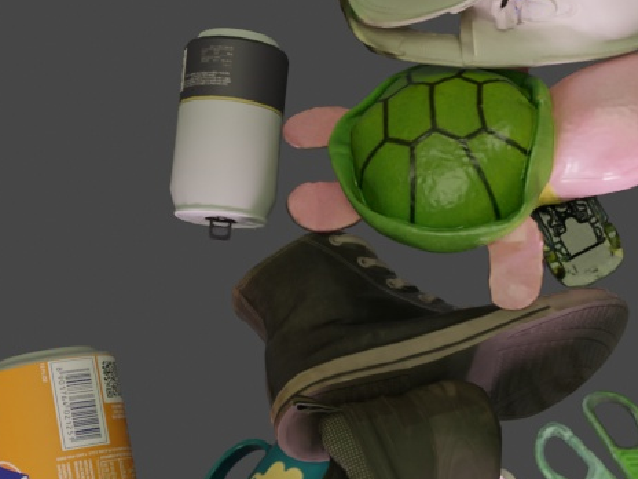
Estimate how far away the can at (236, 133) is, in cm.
78.3
